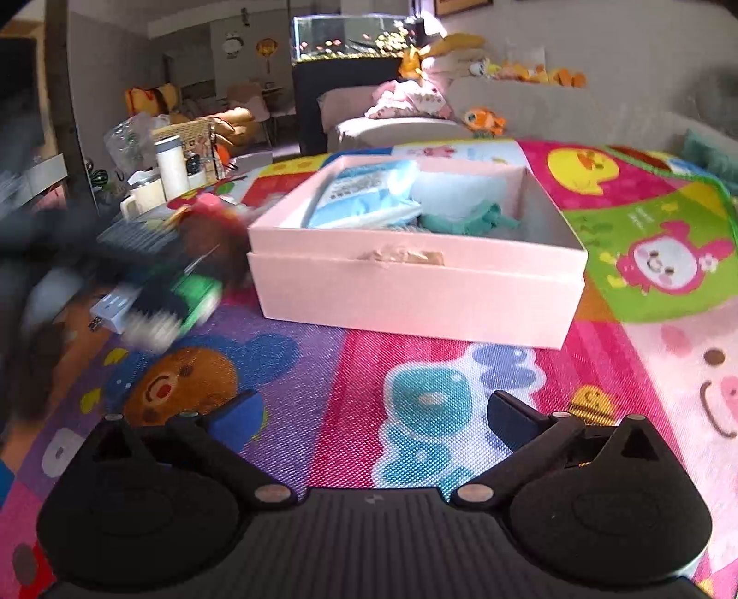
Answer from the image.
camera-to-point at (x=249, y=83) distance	2955 millimeters
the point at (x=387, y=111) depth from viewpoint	1625 millimeters
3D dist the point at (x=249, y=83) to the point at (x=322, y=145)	1955 millimeters
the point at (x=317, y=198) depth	270 millimeters
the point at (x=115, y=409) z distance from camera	163 millimeters
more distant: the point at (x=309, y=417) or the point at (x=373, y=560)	the point at (x=309, y=417)
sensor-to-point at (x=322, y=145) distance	2043 millimeters
